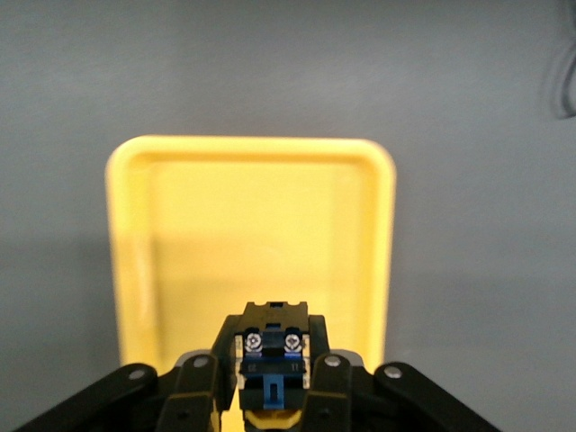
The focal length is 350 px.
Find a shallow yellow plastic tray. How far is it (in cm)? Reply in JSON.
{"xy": [225, 222], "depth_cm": 35.8}
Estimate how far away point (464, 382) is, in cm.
41.0
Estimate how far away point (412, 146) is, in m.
0.355
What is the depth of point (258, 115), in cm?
34.2
